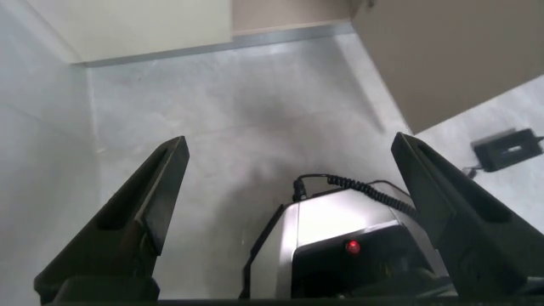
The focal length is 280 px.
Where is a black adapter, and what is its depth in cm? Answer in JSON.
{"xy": [511, 149], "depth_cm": 89.8}
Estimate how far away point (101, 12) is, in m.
0.58
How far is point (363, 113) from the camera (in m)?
0.92
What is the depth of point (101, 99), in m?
0.82
